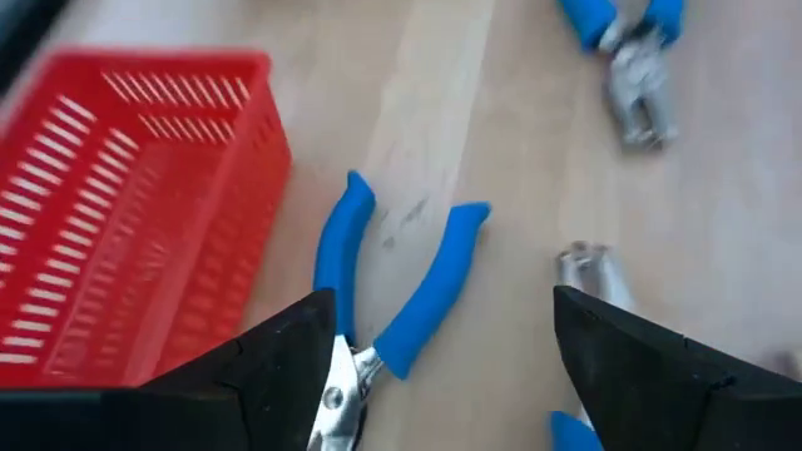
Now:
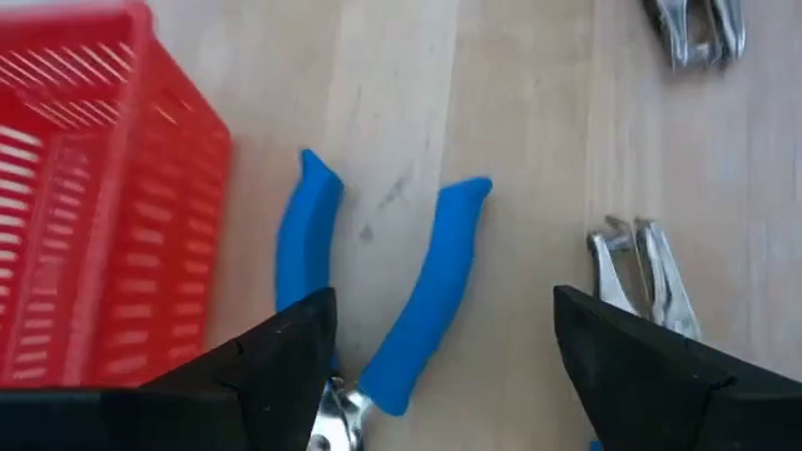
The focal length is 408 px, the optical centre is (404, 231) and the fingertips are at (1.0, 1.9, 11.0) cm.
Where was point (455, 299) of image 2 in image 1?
[454, 293]
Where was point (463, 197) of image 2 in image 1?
[468, 216]
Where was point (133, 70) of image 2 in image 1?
[243, 106]
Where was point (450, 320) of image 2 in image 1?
[449, 308]
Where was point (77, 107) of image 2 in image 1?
[179, 123]
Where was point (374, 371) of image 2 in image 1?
[384, 341]
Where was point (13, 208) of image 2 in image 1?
[107, 194]
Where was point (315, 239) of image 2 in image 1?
[351, 238]
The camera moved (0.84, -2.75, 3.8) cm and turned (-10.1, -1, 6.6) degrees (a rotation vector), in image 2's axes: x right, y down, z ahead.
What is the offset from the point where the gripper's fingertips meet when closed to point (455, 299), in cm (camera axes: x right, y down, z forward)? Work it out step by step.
Match in image 1: (454, 293)
Lens distortion: small
Corrected for the turn = (454, 293) rotated by (10.1, 1, -6.6) degrees = (463, 214)
Disparity in y = 214 - 299 = -85 px
Pixels from centre = 214 - 231 = -17 px
Depth = (focal length · move down - pixels from centre · move ahead) / disparity = (408 · (-2.75) - (-17) · 3.8) / (-85) = (-1122 - (-64.6)) / (-85) = -1057.4 / (-85) = 12.4 cm
Right of the camera = (x - centre x) · depth / focal length = (455 - 404) · 12.4 / 408 = 1.6 cm
Down from the camera = (y - centre y) · depth / focal length = (299 - 231) · 12.4 / 408 = 2.1 cm
Offset = (right, down, depth) - fingertips = (1.6, 2.1, 12.4) - (1.0, 1.9, 11.0) = (0.6, 0.2, 1.4) cm
Between the fingers? maybe
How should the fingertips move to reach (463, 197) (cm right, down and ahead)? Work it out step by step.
Match in image 1: (468, 216)
Lens distortion: small
Corrected for the turn = (468, 216) rotated by (10.1, 1, -6.6) degrees = (471, 135)
Disparity in y = 135 - 197 = -62 px
Pixels from centre = 135 - 231 = -96 px
Depth = (focal length · move down - pixels from centre · move ahead) / disparity = (408 · (-2.75) - (-96) · 3.8) / (-62) = (-1122 - (-364.8)) / (-62) = -757.2 / (-62) = 12.2 cm
Right of the camera = (x - centre x) · depth / focal length = (463 - 404) · 12.2 / 408 = 1.8 cm
Down from the camera = (y - centre y) · depth / focal length = (197 - 231) · 12.2 / 408 = -1.0 cm
Offset = (right, down, depth) - fingertips = (1.8, -1.0, 12.2) - (1.0, 1.9, 11.0) = (0.8, -2.9, 1.2) cm
Between the fingers? no
